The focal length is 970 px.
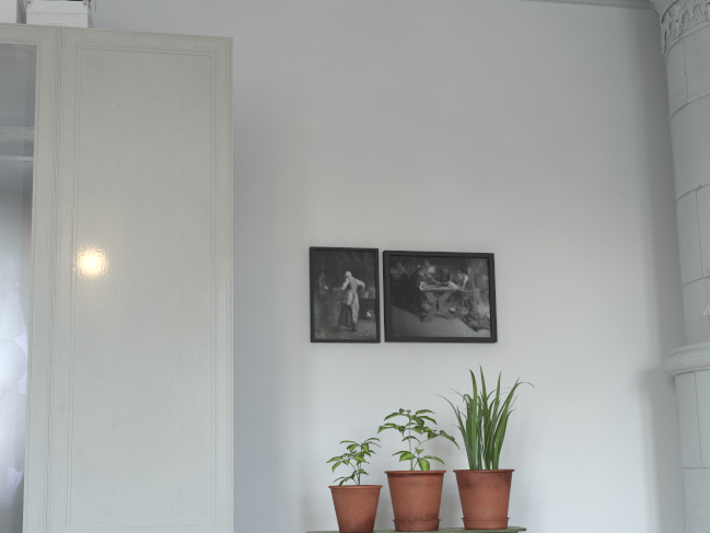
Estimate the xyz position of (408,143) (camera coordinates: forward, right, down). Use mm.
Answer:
(3643, 198, -453)

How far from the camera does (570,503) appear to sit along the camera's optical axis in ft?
11.5

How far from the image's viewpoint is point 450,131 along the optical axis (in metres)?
3.69

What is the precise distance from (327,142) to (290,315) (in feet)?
2.15

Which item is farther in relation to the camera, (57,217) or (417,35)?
(417,35)

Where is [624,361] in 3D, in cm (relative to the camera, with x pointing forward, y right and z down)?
(366, 100, 36)

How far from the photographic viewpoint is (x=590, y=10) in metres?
3.92

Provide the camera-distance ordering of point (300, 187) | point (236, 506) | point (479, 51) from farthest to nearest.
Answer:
point (479, 51)
point (300, 187)
point (236, 506)

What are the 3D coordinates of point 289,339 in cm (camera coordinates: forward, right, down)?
(340, -23, 26)

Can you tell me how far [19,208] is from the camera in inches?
214

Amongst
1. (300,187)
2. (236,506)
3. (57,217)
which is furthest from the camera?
(300,187)

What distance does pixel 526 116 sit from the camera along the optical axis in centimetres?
377

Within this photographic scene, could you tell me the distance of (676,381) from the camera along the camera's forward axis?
11.0 ft

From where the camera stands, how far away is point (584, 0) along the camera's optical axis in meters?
3.90

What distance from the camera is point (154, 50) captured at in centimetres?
273

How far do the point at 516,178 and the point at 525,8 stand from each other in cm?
69

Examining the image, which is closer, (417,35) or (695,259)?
(695,259)

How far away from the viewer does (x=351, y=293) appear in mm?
3470

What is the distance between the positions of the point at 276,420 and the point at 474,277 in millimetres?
897

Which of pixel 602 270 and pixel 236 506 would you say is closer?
pixel 236 506

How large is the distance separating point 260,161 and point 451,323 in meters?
0.90

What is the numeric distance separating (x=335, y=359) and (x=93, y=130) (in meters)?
1.23

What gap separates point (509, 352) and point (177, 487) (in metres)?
1.50
